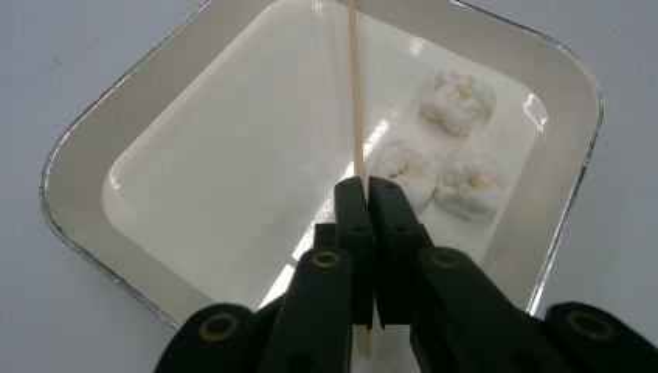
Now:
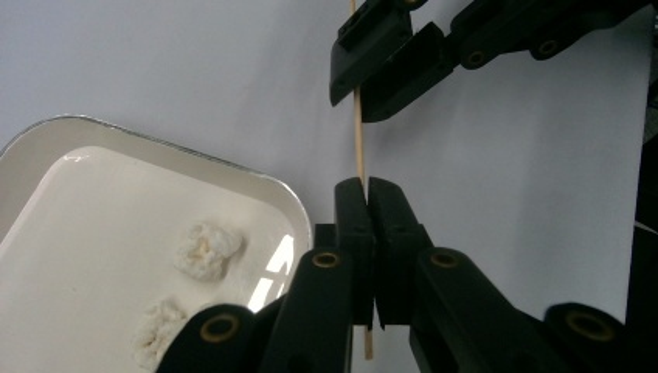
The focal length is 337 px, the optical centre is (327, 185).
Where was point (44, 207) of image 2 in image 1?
[262, 37]
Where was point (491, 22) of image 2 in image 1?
out of view
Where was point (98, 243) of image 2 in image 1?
[321, 79]
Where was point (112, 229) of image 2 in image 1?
[337, 69]
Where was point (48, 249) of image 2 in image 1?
[265, 75]
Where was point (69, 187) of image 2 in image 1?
[289, 24]
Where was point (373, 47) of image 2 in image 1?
moved
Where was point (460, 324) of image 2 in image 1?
on the gripper
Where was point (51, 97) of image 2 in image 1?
out of view
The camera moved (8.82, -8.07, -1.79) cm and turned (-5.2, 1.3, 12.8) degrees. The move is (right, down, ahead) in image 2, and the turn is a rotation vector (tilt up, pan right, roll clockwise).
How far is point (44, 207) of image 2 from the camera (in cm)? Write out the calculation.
In image 1: (262, 37)
Lens distortion: small
Without the rotation = (262, 37) rotated by (5.2, -1.3, -12.8) degrees = (215, 18)
Parallax in y = 18 - 207 = -189 px
Pixels from centre = 18 - 185 = -167 px
Depth = (focal length × move down - pixels from centre × move ahead) / parallax = (337 × (-8.07) - (-167) × (-1.79)) / (-189) = (-2719.59 - 298.93) / (-189) = -3018.52 / (-189) = 16.0 cm
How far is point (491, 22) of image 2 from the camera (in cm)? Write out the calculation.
In image 1: out of view, so can't triangulate
Depth by eye ≈ 10.8 cm
